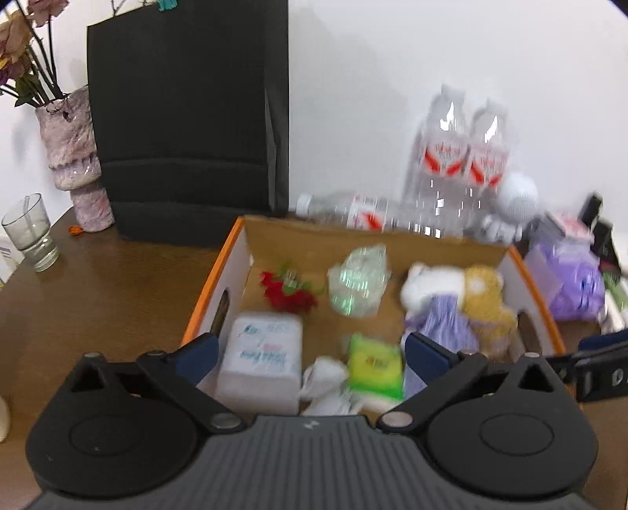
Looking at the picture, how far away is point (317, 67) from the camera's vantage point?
12.57 inches

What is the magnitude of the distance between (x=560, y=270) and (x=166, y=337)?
0.491 meters

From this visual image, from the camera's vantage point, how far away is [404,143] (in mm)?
379

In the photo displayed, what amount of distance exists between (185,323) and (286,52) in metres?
0.342

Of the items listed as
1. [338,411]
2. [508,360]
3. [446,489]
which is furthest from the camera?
[508,360]

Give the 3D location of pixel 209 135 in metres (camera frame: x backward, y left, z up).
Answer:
(-0.279, 0.112, 0.137)

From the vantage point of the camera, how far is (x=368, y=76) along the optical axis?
1.052ft

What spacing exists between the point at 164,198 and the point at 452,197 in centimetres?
39.0

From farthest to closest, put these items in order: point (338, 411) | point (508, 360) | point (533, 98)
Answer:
point (533, 98) → point (508, 360) → point (338, 411)

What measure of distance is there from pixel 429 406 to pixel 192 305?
296 mm

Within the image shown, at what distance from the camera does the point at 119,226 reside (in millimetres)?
373

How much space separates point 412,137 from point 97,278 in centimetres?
48.3

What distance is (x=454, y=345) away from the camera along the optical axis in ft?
0.730

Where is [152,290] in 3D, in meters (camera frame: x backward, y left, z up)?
(-0.319, 0.196, -0.033)

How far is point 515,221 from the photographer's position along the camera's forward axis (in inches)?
14.38

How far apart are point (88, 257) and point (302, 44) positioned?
43.2 cm

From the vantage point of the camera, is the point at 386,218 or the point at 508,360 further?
the point at 386,218

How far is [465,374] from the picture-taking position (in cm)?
7.7

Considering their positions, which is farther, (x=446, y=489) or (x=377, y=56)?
(x=377, y=56)

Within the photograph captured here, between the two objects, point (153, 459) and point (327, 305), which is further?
point (327, 305)

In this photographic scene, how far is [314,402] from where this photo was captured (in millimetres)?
219

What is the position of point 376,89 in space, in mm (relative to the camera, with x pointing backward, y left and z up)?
(-332, -84, 230)

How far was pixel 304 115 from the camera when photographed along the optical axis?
368 millimetres
